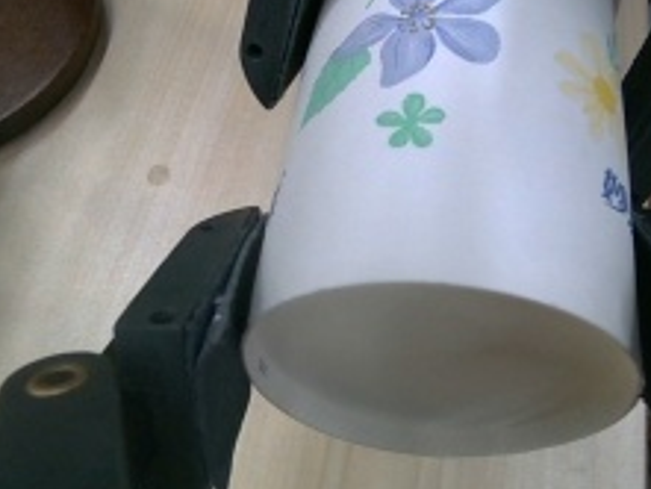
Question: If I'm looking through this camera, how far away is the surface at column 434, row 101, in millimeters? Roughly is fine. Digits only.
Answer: 71

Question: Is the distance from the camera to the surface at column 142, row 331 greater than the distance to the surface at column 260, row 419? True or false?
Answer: false

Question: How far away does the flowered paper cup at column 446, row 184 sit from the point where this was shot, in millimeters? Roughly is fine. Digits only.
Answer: 66

